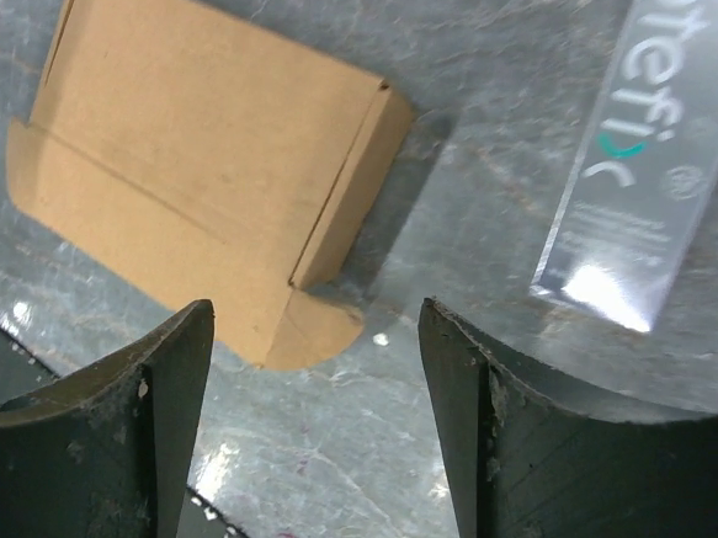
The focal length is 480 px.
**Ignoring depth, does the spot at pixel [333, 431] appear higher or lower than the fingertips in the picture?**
lower

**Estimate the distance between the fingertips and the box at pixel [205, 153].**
10.7 centimeters

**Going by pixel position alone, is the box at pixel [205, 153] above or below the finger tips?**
above

